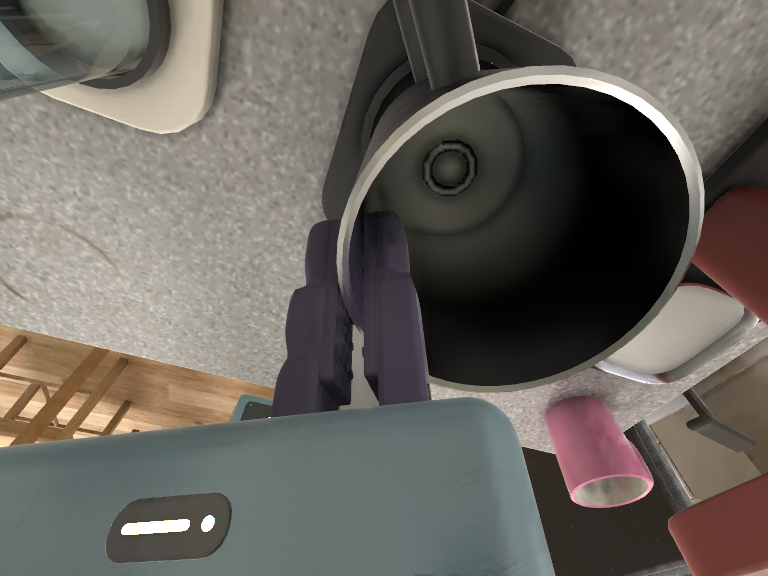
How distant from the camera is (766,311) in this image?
208 mm

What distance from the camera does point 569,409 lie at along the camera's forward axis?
1.368ft

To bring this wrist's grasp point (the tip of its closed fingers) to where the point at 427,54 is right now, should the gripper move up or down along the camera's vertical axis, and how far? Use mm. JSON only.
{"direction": "up", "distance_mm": 35}

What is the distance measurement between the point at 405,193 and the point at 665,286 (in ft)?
0.436

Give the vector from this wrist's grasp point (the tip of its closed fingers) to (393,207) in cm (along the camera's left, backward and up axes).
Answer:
(-1.1, -8.5, 2.7)

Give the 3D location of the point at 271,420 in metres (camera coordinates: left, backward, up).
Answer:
(0.020, -0.062, -0.023)

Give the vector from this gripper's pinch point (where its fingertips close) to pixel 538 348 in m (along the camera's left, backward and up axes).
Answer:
(-0.057, -0.001, -0.039)

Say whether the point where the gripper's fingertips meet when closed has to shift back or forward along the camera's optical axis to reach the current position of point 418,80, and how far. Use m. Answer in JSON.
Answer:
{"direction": "forward", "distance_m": 0.027}

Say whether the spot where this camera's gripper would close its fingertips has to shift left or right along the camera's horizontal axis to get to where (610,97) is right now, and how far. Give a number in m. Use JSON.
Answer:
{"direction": "right", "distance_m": 0.051}

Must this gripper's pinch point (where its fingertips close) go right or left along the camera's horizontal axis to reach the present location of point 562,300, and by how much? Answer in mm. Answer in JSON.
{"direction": "right", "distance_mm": 69}

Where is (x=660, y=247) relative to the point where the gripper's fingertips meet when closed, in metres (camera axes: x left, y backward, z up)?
(-0.079, 0.024, -0.008)

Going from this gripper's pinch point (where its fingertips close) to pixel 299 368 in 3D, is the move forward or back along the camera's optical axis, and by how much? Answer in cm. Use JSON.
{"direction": "back", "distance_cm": 3.8}

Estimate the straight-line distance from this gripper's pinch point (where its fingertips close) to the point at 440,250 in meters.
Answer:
0.085

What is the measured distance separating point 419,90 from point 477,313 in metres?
0.084

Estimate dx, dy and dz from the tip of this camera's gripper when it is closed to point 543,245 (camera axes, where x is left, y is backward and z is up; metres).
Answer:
(-0.074, -0.035, 0.000)

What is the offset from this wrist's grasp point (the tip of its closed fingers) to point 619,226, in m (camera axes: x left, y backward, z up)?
(-0.079, 0.007, 0.001)

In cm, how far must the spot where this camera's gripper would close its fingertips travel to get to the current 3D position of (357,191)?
3.8

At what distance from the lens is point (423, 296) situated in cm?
14.9

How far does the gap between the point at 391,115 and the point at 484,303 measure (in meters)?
0.081

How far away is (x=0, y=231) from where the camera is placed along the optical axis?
300mm
